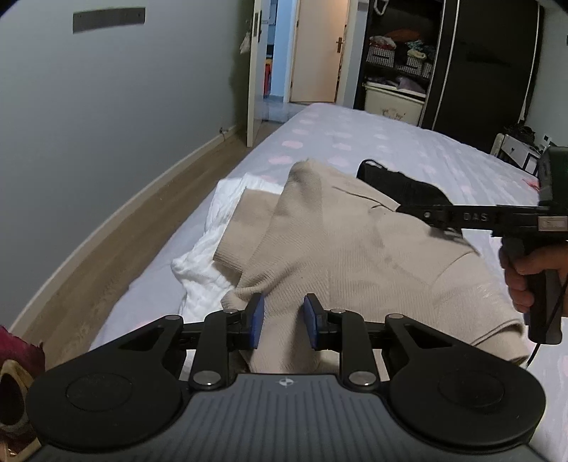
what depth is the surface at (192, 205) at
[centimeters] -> approx. 135.4 centimeters
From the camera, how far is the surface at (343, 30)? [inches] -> approx. 109.0 inches
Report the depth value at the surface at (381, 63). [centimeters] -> approx. 205.1 centimeters
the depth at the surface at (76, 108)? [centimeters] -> approx. 73.4 centimeters
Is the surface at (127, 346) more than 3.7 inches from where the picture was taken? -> no
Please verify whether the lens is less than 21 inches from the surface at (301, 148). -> no
